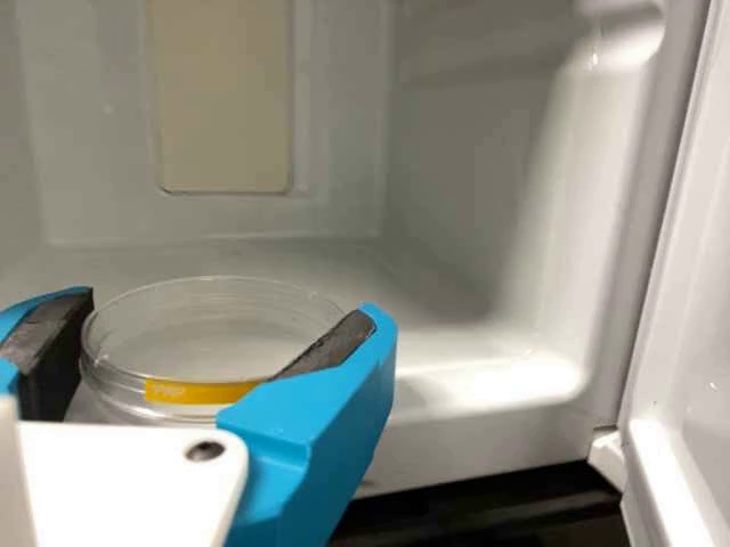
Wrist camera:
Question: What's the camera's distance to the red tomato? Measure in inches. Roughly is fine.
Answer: No red tomato visible

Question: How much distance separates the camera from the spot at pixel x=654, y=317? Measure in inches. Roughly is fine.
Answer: About 7 inches

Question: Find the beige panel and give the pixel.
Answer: x=221, y=97

